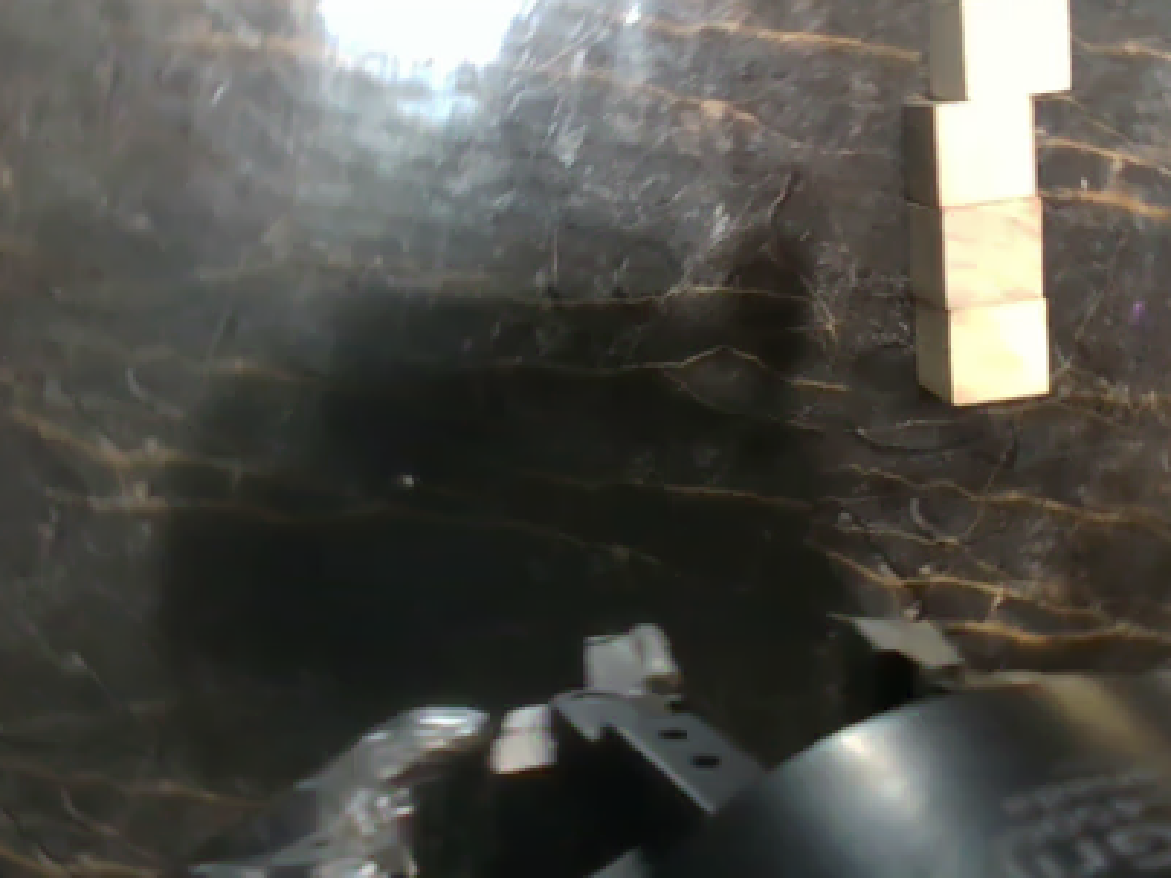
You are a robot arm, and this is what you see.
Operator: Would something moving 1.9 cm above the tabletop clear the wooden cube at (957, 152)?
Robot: no
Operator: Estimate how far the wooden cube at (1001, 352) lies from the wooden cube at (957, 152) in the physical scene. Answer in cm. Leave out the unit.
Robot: 6.2
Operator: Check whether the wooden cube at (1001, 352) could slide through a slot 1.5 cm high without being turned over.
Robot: no
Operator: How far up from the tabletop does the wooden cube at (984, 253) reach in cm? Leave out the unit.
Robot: 2.9
